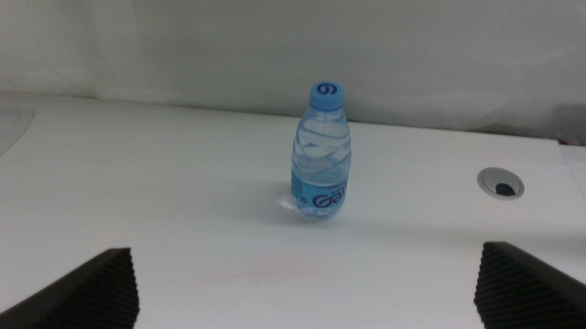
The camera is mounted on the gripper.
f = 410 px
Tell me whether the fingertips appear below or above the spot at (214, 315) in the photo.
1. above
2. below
1.

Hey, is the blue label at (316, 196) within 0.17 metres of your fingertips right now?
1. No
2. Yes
1.

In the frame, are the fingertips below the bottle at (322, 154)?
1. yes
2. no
1.

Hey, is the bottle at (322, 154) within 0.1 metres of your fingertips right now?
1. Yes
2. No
2.

